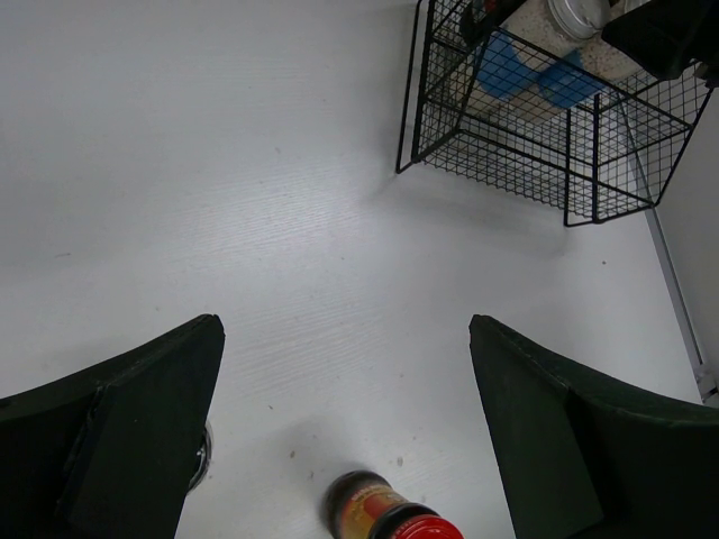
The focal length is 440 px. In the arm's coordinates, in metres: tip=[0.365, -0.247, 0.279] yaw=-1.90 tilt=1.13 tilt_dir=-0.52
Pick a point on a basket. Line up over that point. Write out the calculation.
Basket: at (463, 131)
Spot straight below the gripper: (243, 349)
Gap right in the image ≈ 0.161 m
Gap up in the image ≈ 0.183 m
Image right, in the arm's axes = (cos(yaw), sin(yaw)) = (cos(-1.90), sin(-1.90)) = (-0.323, -0.946)
Image up, in the arm's axes = (-sin(yaw), cos(yaw)) = (0.946, -0.323)
Move = gap right · image right + gap up · image up = 0.161 · (-0.323, -0.946) + 0.183 · (0.946, -0.323) = (0.121, -0.211) m
Target = tip + move = (0.365, -0.247) + (0.121, -0.211) = (0.486, -0.458) m
Distance to move = √(0.121² + (-0.211)²) = 0.243 m
Lined up before the move (within 0.02 m)? 0.243 ≥ 0.02, so no
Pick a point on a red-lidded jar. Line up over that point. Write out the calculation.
Red-lidded jar: at (363, 508)
Spot straight below the gripper: (243, 349)
Gap right in the image ≈ 0.088 m
Gap up in the image ≈ -0.123 m
Image right, in the arm's axes = (cos(yaw), sin(yaw)) = (cos(-1.90), sin(-1.90)) = (-0.323, -0.946)
Image up, in the arm's axes = (-sin(yaw), cos(yaw)) = (0.946, -0.323)
Move = gap right · image right + gap up · image up = 0.088 · (-0.323, -0.946) + (-0.123) · (0.946, -0.323) = (-0.145, -0.044) m
Target = tip + move = (0.365, -0.247) + (-0.145, -0.044) = (0.220, -0.291) m
Distance to move = √((-0.145)² + (-0.044)²) = 0.152 m
Lined up before the move (within 0.02 m)? 0.152 ≥ 0.02, so no
